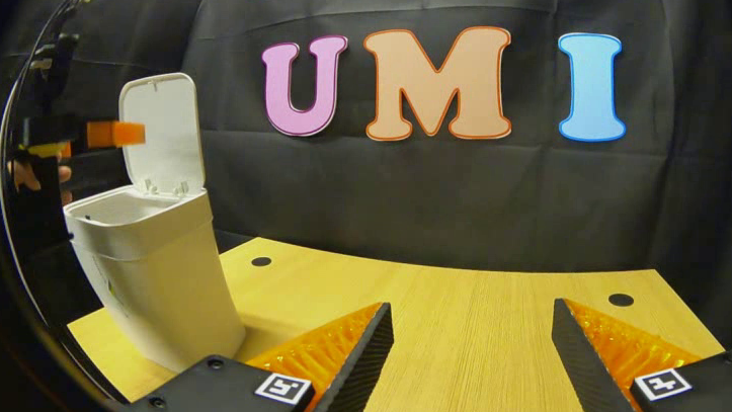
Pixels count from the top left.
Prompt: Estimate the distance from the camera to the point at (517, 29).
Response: about 62.1 centimetres

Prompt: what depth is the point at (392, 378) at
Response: about 40.8 centimetres

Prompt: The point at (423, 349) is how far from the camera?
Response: about 46.7 centimetres

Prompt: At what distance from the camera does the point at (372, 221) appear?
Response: about 87.0 centimetres

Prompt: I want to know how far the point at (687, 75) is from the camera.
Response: about 45.2 centimetres

